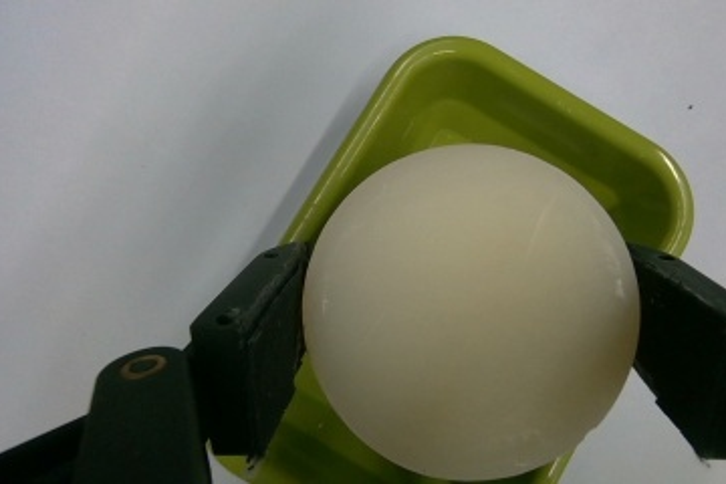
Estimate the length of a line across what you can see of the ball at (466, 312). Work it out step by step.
True size ≈ 6.3 cm
Opposite edges: (303, 312), (638, 312)
Apparent size = 638 − 303 = 335 px
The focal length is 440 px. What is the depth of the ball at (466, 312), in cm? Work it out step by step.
Depth = focal length × true size ÷ apparent size = 440 × 6.3 ÷ 335 = 8.3 cm
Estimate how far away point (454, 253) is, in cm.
7.8
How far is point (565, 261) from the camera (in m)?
0.078
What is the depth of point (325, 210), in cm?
11.4
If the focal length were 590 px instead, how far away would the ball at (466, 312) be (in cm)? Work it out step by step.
Depth = focal length × true size ÷ apparent size = 590 × 6.3 ÷ 335 = 11.1 cm
